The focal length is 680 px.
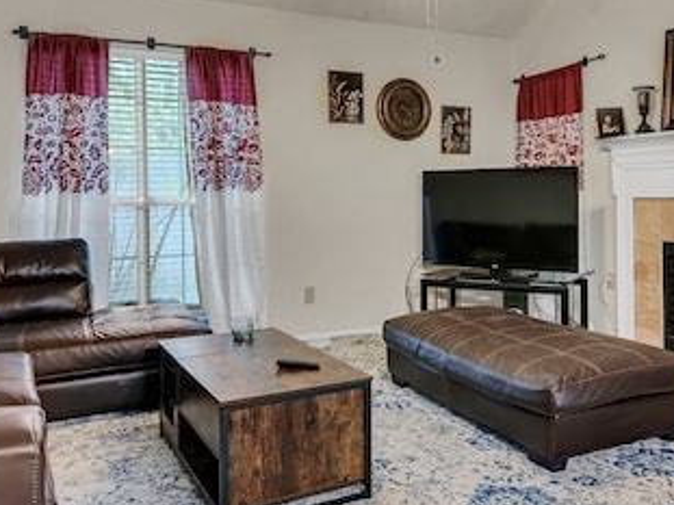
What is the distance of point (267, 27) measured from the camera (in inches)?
198

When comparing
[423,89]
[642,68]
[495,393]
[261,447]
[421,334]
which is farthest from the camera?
[423,89]

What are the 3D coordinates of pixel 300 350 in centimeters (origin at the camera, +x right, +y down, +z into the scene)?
(-14, 42, 301)

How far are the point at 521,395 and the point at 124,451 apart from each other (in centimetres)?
172

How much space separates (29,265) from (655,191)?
3933 millimetres

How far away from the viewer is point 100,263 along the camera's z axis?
469cm

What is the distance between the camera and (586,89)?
4.90 meters

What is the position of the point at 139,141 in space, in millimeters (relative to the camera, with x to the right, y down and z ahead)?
(-1314, -765, 4769)

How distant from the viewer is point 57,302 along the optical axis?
13.5ft

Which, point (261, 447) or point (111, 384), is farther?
point (111, 384)

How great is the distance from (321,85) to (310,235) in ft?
3.79

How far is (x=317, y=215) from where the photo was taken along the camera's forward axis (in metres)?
5.24

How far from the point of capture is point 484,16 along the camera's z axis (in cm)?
535

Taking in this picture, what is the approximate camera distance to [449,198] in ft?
16.7

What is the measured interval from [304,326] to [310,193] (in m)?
1.01

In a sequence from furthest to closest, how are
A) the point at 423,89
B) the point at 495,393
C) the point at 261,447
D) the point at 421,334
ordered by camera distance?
the point at 423,89
the point at 421,334
the point at 495,393
the point at 261,447

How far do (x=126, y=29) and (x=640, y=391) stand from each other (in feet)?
12.8

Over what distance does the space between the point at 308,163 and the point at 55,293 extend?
197cm

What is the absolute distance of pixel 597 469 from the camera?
105 inches

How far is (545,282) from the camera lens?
15.5 ft

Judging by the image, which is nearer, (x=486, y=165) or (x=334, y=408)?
(x=334, y=408)

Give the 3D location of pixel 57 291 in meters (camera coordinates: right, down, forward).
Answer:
(-1.57, 0.21, 4.13)

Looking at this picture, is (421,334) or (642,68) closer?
(421,334)
